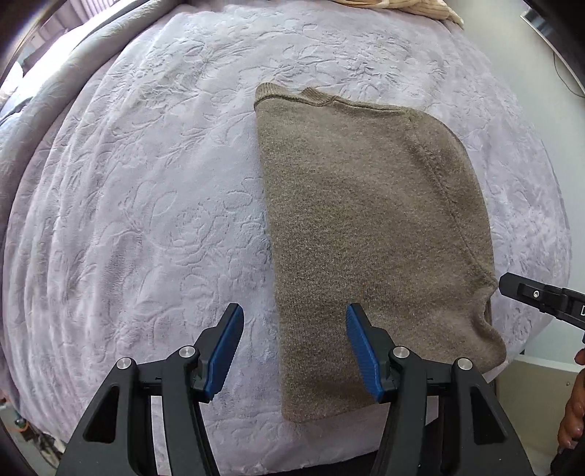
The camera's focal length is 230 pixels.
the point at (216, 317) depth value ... 203mm
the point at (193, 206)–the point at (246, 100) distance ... 158mm
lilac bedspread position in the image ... (146, 204)
